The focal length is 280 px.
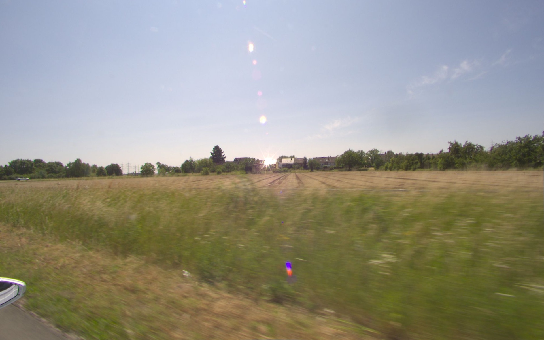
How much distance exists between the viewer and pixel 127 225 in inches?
224

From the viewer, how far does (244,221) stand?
596 cm

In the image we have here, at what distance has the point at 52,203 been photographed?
912 cm

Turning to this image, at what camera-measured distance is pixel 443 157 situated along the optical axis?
6914 cm

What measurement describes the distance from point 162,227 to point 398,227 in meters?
4.89

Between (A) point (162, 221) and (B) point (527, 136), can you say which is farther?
(B) point (527, 136)

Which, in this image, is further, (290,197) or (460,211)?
(290,197)

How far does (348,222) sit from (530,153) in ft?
192

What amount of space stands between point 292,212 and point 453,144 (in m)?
76.2

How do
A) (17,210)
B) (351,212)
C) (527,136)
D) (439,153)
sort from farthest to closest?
(439,153)
(527,136)
(17,210)
(351,212)

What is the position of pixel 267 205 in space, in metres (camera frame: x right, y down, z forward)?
(-0.11, 0.70, 6.71)

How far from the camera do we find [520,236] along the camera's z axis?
13.0ft

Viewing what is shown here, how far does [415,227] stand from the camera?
4882mm

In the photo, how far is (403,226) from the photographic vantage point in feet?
16.5

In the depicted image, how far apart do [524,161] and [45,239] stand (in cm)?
6177

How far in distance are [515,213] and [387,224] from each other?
6.52 ft

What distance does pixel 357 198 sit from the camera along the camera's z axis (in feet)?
21.2

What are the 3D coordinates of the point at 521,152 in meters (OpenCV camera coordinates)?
(41.74, -3.67, 46.63)

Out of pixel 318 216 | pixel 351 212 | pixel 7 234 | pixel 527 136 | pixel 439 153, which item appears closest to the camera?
pixel 318 216

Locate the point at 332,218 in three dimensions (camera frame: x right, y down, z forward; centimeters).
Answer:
(122, 84, 566)

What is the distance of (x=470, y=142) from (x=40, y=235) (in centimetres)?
7494

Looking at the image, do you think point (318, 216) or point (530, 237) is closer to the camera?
point (530, 237)

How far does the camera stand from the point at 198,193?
28.3ft
